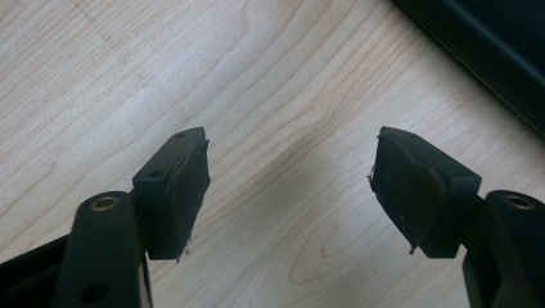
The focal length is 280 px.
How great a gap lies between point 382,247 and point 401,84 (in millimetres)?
88

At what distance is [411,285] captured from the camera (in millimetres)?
146

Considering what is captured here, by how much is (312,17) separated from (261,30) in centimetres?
2.9

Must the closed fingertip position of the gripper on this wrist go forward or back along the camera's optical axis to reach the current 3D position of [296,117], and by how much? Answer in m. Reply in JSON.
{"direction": "forward", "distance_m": 0.039}

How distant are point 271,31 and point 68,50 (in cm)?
11.3

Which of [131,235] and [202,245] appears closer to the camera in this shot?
[131,235]

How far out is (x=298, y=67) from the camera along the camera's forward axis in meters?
0.15

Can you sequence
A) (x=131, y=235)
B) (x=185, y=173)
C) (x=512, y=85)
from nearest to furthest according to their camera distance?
(x=131, y=235)
(x=185, y=173)
(x=512, y=85)

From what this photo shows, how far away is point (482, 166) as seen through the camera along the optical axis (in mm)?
147

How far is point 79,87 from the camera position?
0.15 metres

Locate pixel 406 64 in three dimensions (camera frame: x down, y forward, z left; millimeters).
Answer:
(-48, 150, -73)

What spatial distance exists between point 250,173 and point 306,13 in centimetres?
9.3

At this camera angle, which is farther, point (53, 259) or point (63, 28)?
point (63, 28)

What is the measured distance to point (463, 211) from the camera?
0.07 m

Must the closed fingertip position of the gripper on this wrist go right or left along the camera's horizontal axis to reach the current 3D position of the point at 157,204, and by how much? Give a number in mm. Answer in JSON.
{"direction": "left", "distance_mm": 40}

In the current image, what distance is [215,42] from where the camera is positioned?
0.15m

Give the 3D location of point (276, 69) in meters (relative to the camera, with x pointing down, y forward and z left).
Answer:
(-0.046, 0.151, -0.002)

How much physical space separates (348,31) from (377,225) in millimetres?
106

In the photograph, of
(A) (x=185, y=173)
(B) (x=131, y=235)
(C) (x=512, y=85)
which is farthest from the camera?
(C) (x=512, y=85)

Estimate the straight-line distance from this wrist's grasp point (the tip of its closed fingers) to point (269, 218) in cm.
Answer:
5.1

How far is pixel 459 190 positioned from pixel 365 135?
0.08m

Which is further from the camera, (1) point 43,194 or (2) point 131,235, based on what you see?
(1) point 43,194

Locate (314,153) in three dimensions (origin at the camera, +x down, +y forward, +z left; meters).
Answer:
(0.000, 0.149, -0.022)

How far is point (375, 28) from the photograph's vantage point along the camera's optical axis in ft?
0.50

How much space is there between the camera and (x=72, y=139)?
152 mm

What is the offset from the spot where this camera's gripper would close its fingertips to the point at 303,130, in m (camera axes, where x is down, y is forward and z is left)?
(-0.015, 0.038, -0.007)

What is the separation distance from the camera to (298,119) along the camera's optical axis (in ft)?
0.49
